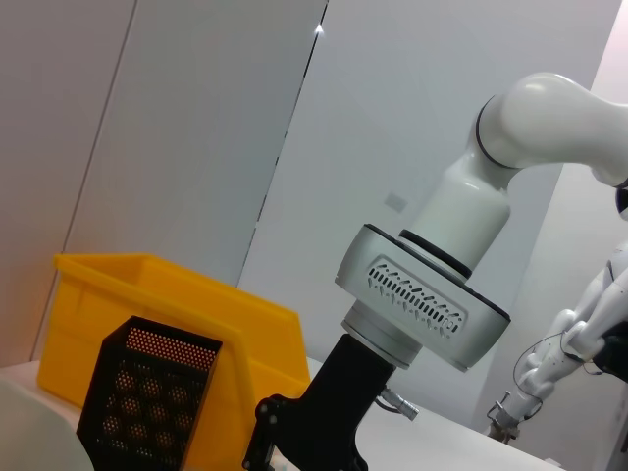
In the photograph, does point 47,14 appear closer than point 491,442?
Yes

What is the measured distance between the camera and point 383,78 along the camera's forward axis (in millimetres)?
899

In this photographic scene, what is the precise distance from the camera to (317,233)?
92.3 cm

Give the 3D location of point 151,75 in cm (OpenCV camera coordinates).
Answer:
(-15.6, -16.4, 60.4)

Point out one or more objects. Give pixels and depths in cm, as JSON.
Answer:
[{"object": "trash can", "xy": [187, 318], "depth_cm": 46.9}]

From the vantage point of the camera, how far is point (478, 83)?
0.859 meters

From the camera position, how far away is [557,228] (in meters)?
2.437

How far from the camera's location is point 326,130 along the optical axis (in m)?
0.922

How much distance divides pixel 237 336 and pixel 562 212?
2260 mm

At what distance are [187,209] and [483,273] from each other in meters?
0.423

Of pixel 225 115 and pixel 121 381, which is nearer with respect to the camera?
pixel 121 381

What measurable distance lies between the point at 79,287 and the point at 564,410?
2.388 m

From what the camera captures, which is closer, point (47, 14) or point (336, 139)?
point (47, 14)

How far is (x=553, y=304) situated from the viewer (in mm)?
2441

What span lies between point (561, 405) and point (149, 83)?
234.7cm

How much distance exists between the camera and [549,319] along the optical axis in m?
2.445

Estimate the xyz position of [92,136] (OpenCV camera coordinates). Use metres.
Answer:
(-0.198, -0.094, 0.555)

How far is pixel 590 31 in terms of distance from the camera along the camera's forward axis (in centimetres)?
82.0
